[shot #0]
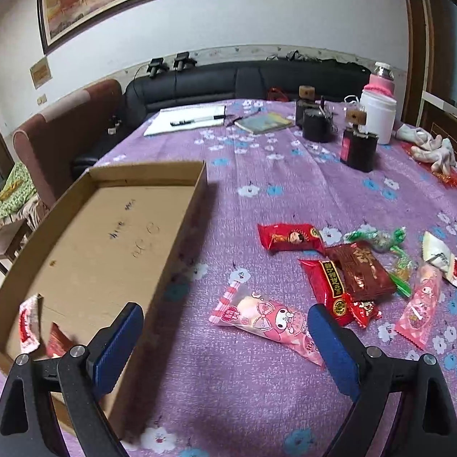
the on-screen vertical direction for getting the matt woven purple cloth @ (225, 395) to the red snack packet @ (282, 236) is up
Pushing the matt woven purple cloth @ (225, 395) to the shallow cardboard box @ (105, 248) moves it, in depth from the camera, farther
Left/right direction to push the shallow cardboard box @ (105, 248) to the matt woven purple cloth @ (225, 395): right.
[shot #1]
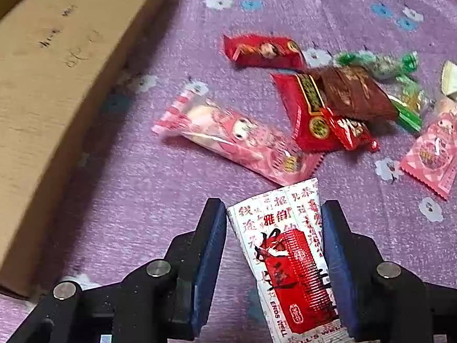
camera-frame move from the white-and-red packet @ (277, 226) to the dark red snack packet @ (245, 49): 21 mm to the left, 92 mm up and 117 mm forward
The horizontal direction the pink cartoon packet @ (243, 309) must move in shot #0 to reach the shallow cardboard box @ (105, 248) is left.
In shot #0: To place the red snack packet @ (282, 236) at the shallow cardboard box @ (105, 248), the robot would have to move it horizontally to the left in the image.
